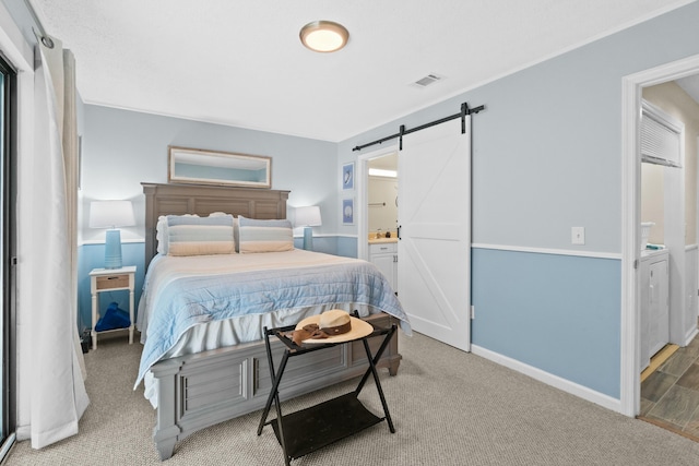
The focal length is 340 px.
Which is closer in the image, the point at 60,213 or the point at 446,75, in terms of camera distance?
the point at 60,213

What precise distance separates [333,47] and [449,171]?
1573 mm

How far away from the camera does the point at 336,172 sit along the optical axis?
17.0 feet

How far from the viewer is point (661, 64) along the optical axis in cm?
198

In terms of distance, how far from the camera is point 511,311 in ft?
9.13

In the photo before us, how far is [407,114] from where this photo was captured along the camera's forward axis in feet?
12.4

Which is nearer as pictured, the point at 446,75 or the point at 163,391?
the point at 163,391

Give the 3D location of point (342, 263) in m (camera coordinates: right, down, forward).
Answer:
(-0.05, 0.23, 2.56)

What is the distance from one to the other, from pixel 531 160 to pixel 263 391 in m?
2.53

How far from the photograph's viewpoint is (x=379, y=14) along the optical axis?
79.8 inches

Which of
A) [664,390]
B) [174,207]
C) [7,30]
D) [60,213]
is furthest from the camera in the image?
[174,207]

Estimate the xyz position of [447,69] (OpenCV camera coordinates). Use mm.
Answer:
(793, -1329, 2748)

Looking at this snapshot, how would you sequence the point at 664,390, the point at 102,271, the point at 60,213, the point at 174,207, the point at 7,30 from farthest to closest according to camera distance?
1. the point at 174,207
2. the point at 102,271
3. the point at 664,390
4. the point at 60,213
5. the point at 7,30

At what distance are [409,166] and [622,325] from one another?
7.63 feet

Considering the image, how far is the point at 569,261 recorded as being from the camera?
2.42 meters

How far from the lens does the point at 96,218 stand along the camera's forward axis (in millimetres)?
3236

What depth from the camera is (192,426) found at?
1.81 m

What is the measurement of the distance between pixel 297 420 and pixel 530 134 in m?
2.61

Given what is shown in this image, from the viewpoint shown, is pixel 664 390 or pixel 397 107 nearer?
pixel 664 390

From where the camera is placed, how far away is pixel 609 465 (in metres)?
1.66

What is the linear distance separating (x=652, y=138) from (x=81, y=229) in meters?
5.23

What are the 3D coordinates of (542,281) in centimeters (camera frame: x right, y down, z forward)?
(146, 36, 257)

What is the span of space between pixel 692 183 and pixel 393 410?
12.9 feet
